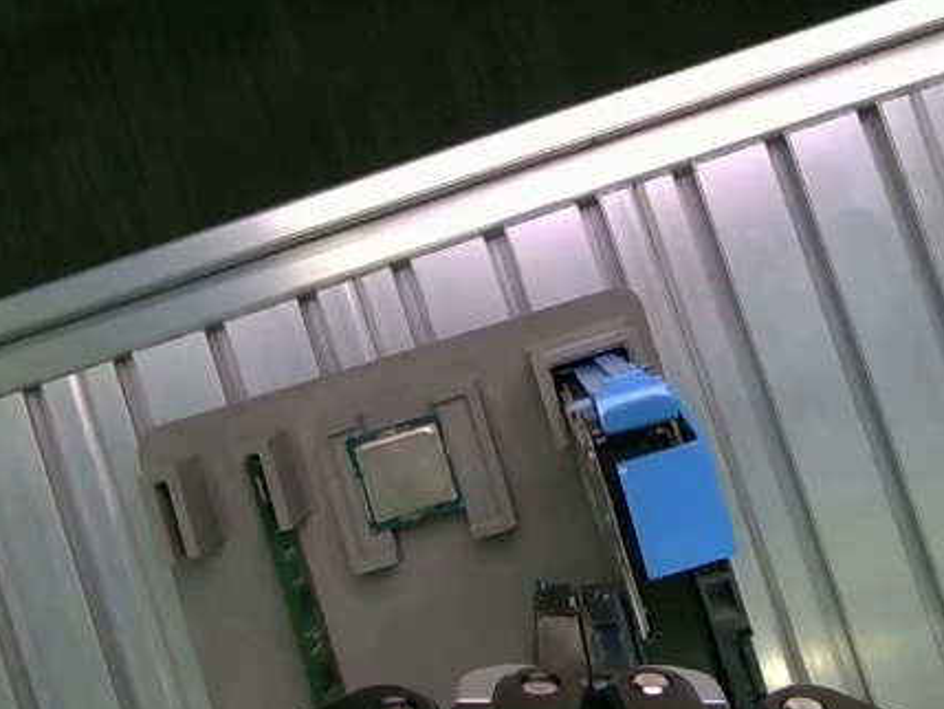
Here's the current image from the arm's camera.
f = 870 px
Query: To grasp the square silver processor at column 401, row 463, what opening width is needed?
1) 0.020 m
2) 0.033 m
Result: 2)
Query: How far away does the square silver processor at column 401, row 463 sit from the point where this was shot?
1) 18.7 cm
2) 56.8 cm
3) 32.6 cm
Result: 3)
